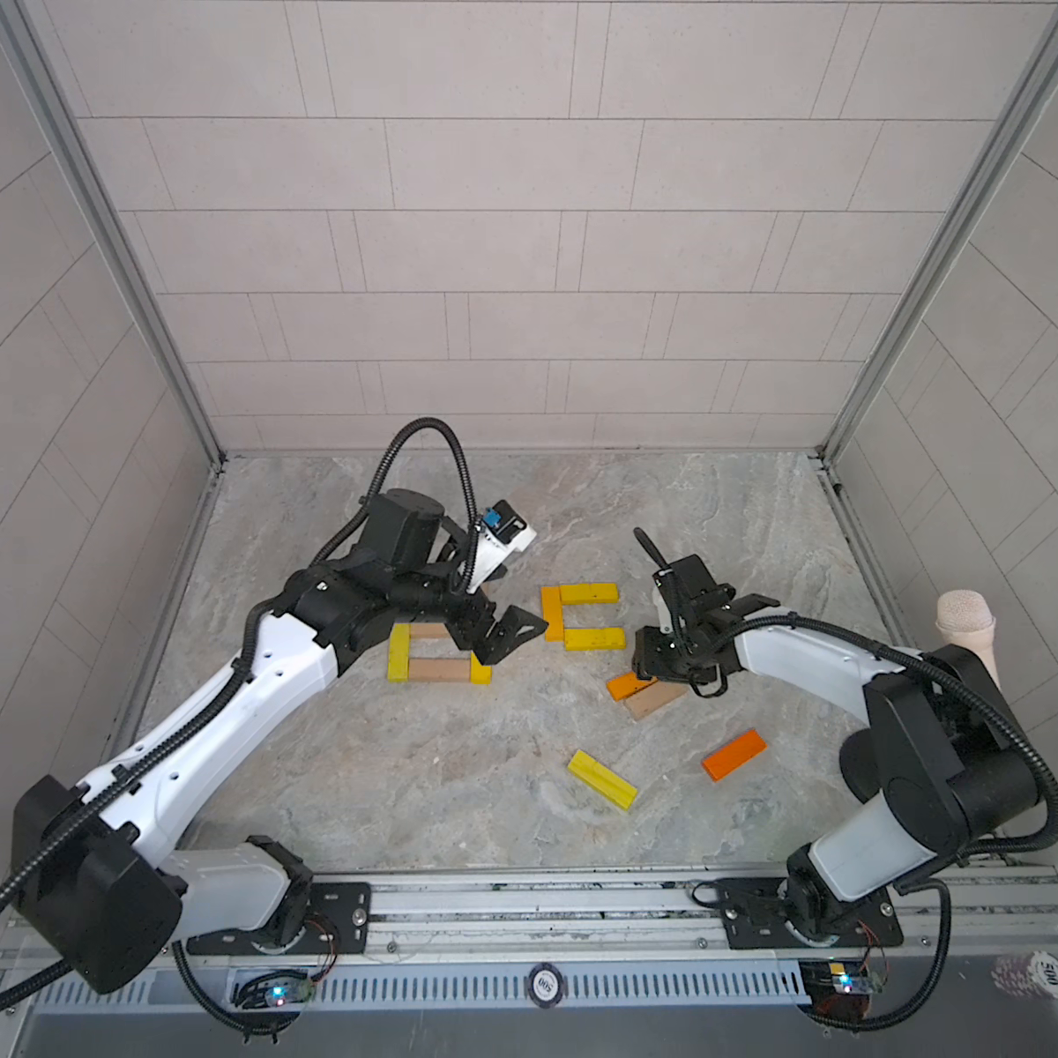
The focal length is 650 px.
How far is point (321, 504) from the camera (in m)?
1.16
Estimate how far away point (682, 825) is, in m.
0.82
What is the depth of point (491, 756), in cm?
87.2
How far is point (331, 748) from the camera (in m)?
0.88
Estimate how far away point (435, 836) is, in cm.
80.8
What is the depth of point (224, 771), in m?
0.46
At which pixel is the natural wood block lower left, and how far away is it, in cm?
(423, 669), 94.3 cm
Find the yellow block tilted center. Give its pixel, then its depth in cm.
(618, 790), 81.9 cm
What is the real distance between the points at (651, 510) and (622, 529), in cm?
6.6
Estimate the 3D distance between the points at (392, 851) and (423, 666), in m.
0.24
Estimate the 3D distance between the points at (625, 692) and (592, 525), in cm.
30.4
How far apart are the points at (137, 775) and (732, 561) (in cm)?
91.3
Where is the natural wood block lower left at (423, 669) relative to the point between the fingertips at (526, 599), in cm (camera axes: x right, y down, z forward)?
-14.0, 13.2, 21.3
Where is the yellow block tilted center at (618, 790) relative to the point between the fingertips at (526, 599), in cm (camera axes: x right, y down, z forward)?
12.0, 25.4, 8.9
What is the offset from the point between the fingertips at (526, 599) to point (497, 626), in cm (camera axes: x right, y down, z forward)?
-3.3, 1.3, -9.1
